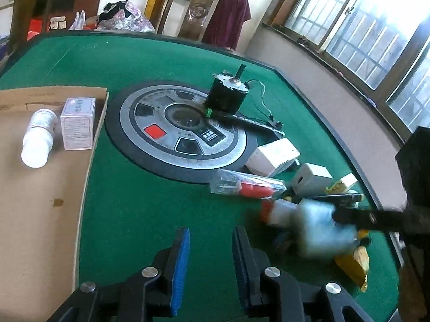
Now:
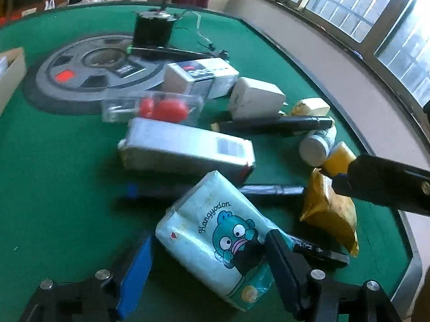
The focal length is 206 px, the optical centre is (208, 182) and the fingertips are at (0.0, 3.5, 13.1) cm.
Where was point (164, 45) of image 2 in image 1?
[236, 113]
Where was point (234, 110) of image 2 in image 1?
[297, 188]
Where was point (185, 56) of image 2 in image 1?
[253, 128]
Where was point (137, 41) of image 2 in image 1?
[211, 104]
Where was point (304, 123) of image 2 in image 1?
[343, 198]
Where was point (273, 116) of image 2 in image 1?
[321, 192]
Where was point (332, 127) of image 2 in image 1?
[360, 200]
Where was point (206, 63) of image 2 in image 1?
[280, 145]
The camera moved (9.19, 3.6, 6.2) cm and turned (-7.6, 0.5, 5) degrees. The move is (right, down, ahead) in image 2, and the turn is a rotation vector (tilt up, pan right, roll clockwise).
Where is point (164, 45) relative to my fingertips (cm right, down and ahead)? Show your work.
In image 1: (236, 113)
Lens distortion: too large to triangulate
Depth ~ 24.2 cm
Right of the camera ~ -6.3 cm
Down from the camera ~ -19.7 cm
Offset = (right, down, depth) - fingertips = (-6.3, -19.7, 24.2) - (0.0, 3.5, 13.1) = (-6.3, -23.2, 11.1) cm
Between the fingers? no
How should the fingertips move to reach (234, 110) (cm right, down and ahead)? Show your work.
In image 1: (297, 188)
Lens distortion: too large to triangulate
Depth ~ 20.2 cm
Right of the camera ~ 2.7 cm
Down from the camera ~ -7.4 cm
Offset = (right, down, depth) - fingertips = (2.7, -7.4, 20.2) - (0.0, 3.5, 13.1) = (2.7, -10.9, 7.1) cm
Between the fingers? no
